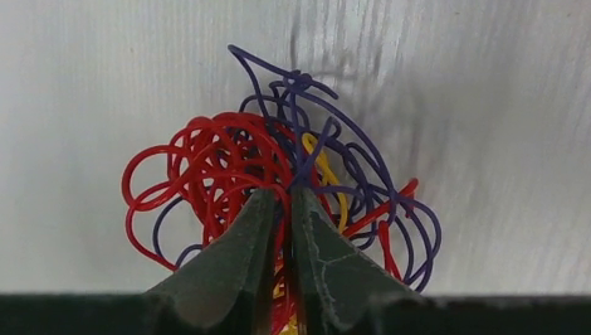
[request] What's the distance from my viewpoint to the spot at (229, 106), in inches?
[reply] 8.7 inches
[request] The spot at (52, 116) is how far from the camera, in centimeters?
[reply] 26.2 centimeters
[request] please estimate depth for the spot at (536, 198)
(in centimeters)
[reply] 18.6 centimeters
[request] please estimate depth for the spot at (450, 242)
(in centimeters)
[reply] 20.3 centimeters
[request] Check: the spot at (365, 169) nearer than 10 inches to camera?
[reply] yes
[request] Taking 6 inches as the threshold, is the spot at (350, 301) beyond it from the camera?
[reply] no
